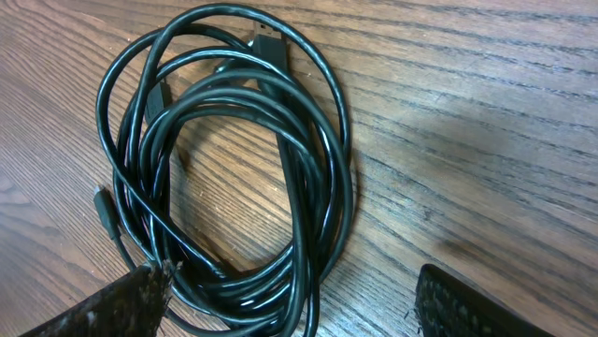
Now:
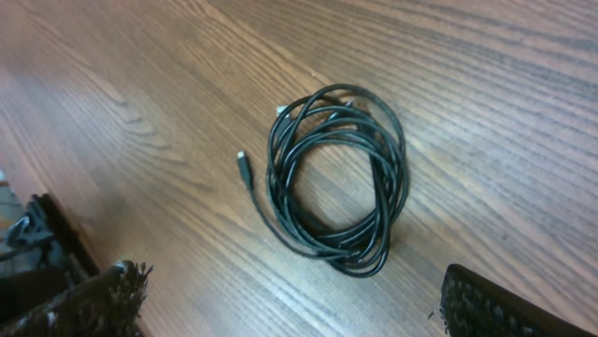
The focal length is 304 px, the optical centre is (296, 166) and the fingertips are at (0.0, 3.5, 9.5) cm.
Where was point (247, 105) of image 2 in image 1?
[72, 107]
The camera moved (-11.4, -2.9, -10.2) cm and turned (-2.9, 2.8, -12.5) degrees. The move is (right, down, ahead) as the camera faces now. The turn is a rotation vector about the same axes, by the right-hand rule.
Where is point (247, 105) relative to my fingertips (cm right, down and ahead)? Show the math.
Match in image 1: (72, 107)
Lens distortion: small
Without the rotation = (72, 107) rotated by (2.9, -2.8, 12.5) degrees = (66, 37)
Shift in x = 66 - 247 = -181 px
Pixels from centre = 66 - 296 = -230 px
Depth = (focal length * move right - pixels from centre * move ahead) / shift = (304 * (-11.4) - (-230) * (-10.2)) / (-181) = (-3465.6 - 2346) / (-181) = -5811.6 / (-181) = 32.1 cm
Right of the camera = (x - centre x) * depth / focal length = (247 - 296) * 32.1 / 304 = -5.2 cm
Down from the camera = (y - centre y) * depth / focal length = (105 - 166) * 32.1 / 304 = -6.4 cm
Offset = (right, down, depth) - fingertips = (-5.2, -6.4, 32.1) - (0.0, 3.5, 9.5) = (-5.2, -9.9, 22.6) cm
Would the fingertips close on that exact spot? no
